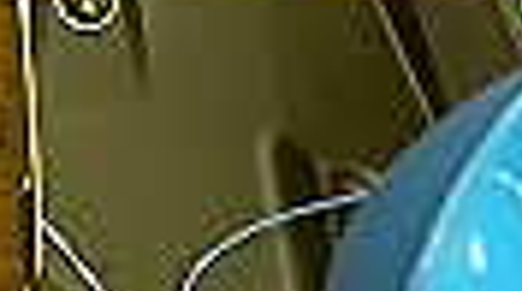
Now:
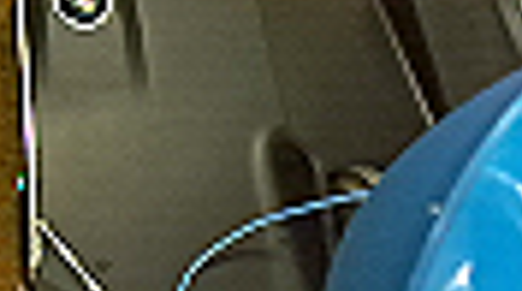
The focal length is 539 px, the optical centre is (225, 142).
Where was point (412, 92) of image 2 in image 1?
[412, 90]
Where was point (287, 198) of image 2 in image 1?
[293, 199]
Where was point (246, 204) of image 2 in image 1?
[251, 205]
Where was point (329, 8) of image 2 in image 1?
[330, 9]
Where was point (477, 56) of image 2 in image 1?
[477, 56]
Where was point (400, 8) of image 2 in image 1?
[400, 8]
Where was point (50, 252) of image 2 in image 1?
[56, 253]
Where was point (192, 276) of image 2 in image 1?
[198, 275]
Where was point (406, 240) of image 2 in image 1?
on the gripper
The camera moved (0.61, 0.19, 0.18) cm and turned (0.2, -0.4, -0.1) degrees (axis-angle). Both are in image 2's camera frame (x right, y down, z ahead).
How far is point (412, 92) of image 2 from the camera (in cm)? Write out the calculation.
Same point in image 1: (412, 90)
Lens distortion: small
With the camera's turn undone = (412, 90) rotated by (-0.2, 0.4, 0.1) degrees = (416, 92)
Shift in x = 416 - 412 = 4 px, too small to triangulate
Depth by eye ~ 60.0 cm
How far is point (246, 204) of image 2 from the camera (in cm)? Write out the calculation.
Same point in image 1: (251, 205)
Lens distortion: small
With the camera's turn undone = (251, 205) rotated by (-0.2, 0.4, 0.1) degrees = (255, 207)
Shift in x = 255 - 246 = 9 px, too small to triangulate
Depth by eye ~ 44.7 cm
